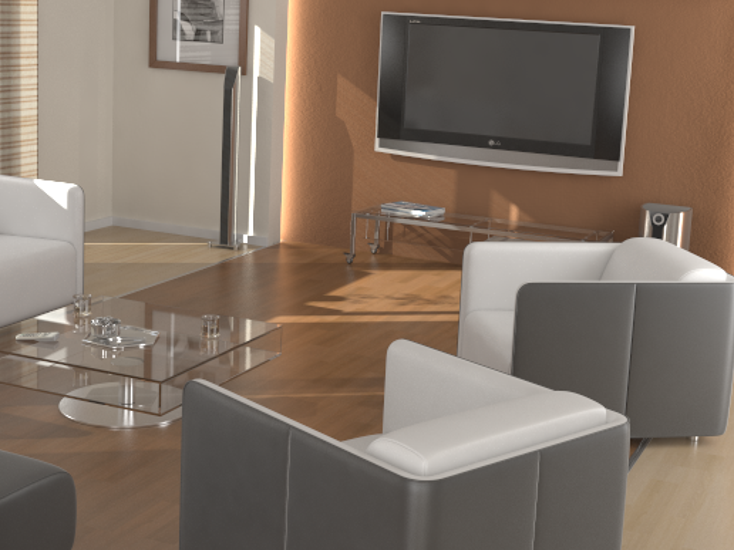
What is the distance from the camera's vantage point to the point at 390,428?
379 centimetres

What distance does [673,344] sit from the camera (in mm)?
4752

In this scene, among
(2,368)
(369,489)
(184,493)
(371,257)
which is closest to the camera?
(369,489)

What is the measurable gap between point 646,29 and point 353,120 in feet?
6.46

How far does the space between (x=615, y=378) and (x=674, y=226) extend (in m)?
2.59

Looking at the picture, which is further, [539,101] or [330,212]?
[330,212]

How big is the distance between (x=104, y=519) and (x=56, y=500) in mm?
513

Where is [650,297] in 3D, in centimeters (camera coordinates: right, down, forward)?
(106, 8, 469)

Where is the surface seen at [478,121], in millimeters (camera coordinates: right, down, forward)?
(686, -943, 7701)

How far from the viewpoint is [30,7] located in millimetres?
7644

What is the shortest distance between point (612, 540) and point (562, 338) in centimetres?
157

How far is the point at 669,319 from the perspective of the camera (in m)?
4.73

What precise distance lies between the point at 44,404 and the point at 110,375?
0.37 m

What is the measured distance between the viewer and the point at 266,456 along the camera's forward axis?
306cm

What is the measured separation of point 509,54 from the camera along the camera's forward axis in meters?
7.54

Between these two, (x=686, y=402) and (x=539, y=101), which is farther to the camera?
(x=539, y=101)

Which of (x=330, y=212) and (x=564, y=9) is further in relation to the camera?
(x=330, y=212)

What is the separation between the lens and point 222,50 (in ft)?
26.8

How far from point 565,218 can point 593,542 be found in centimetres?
474

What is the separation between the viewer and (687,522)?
165 inches

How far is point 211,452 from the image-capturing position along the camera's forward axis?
3.25m

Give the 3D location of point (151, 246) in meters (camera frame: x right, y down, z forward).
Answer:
(-1.38, -0.18, 8.10)

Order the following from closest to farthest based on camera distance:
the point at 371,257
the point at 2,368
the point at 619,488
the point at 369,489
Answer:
the point at 369,489 → the point at 619,488 → the point at 2,368 → the point at 371,257
